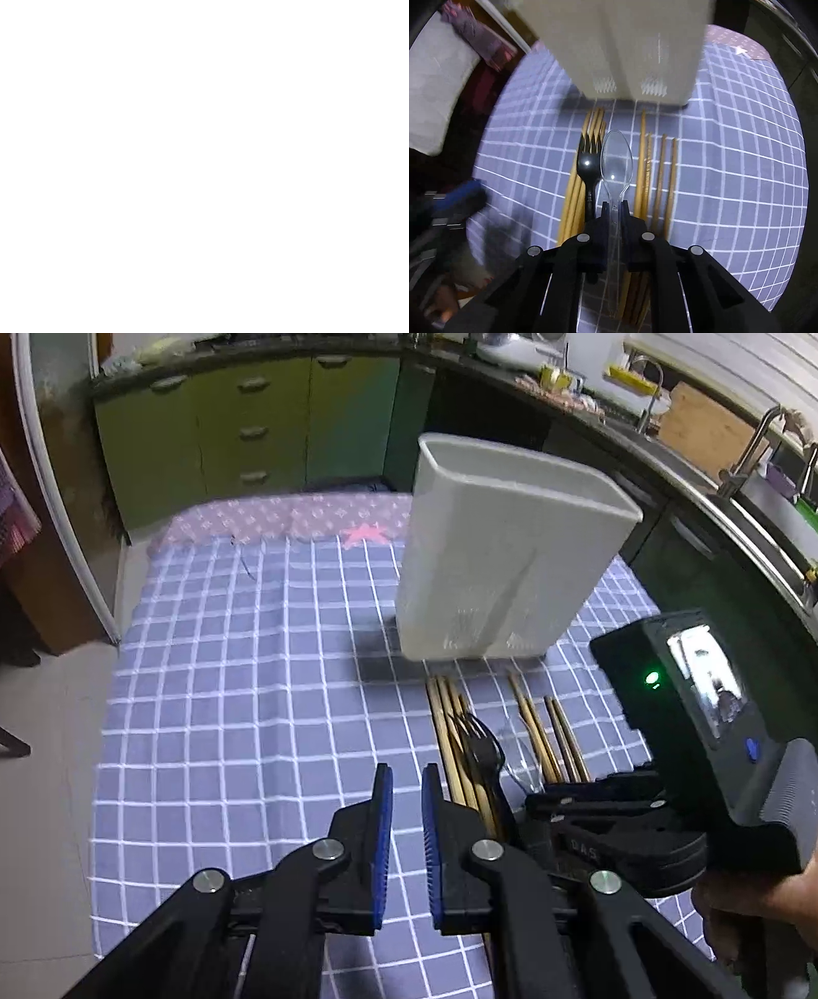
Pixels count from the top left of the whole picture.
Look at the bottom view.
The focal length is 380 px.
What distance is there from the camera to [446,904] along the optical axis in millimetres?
64

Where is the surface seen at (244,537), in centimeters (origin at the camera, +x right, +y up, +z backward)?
(-17.4, 13.9, -36.4)

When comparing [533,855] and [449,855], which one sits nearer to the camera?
[449,855]

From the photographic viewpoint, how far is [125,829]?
0.18 meters

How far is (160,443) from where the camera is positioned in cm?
107.2

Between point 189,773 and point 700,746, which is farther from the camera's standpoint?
point 189,773

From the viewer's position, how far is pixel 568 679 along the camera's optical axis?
1.034 ft

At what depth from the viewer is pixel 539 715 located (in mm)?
287

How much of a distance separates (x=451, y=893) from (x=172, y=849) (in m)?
0.21

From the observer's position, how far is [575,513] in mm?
192

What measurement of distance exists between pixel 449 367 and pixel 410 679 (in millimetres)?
1341

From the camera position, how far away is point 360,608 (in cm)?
32.4

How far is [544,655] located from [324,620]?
19.3cm

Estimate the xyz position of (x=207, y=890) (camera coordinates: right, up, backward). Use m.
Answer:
(-0.041, -0.044, -0.059)

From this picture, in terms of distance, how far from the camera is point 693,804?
0.321 feet

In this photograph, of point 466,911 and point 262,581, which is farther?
point 262,581

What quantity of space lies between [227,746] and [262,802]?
4.6 cm
